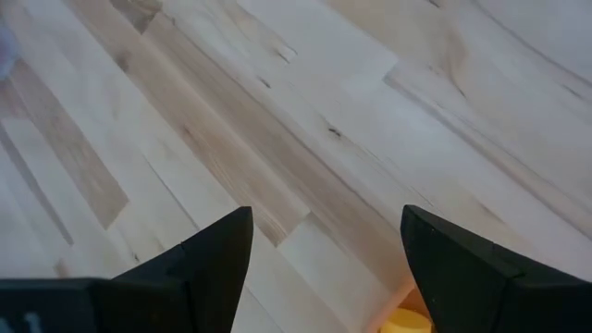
Can you estimate how far the point at 178,120 is from the point at 491,91?
A) 26.5 centimeters
B) 46.0 centimeters
Answer: A)
Does the point at 234,34 sit beyond the 40 centimeters mark from the camera?
A) Yes
B) No
Answer: B)
What distance separates the point at 491,91 from the camera?
A) 20.3 centimeters
B) 39.3 centimeters
Answer: A)
